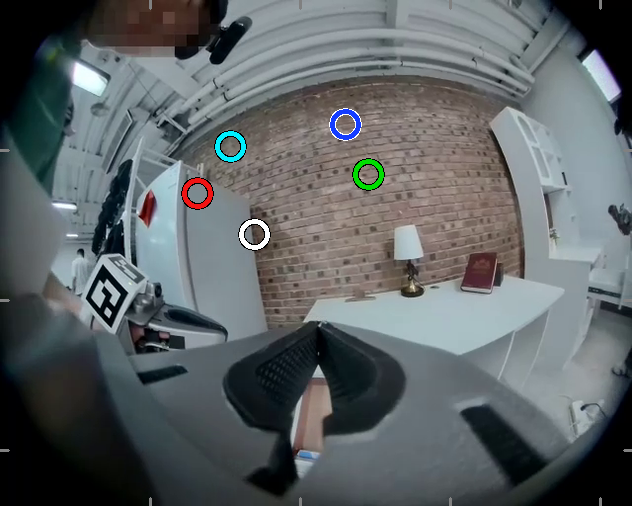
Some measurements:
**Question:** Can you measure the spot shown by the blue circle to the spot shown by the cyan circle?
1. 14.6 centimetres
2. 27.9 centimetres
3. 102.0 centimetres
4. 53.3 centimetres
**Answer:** 3. 102.0 centimetres

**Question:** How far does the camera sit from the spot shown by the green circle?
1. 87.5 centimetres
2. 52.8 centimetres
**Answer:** 1. 87.5 centimetres

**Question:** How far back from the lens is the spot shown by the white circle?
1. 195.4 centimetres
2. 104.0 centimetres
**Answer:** 2. 104.0 centimetres

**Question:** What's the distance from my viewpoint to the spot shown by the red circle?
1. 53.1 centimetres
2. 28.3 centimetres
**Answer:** 1. 53.1 centimetres

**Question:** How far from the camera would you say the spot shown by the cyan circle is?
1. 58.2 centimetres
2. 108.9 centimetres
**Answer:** 2. 108.9 centimetres

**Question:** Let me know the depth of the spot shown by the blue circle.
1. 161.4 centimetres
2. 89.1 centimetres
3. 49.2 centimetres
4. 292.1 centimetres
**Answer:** 2. 89.1 centimetres

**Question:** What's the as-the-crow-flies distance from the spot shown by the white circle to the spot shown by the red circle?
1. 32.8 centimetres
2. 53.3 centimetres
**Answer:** 2. 53.3 centimetres

